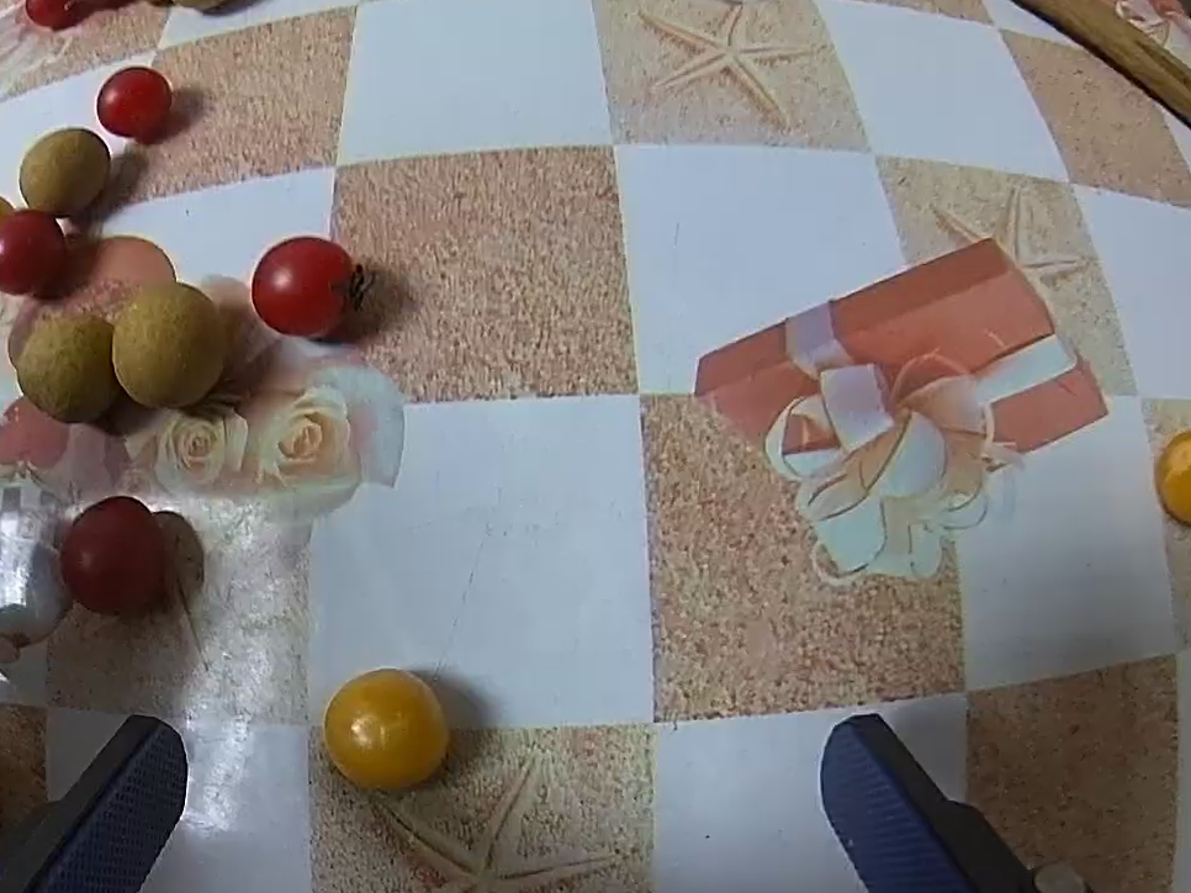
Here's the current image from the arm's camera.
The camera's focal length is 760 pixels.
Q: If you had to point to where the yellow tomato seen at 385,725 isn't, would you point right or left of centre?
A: right
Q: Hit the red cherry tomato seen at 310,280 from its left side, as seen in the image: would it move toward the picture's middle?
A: yes
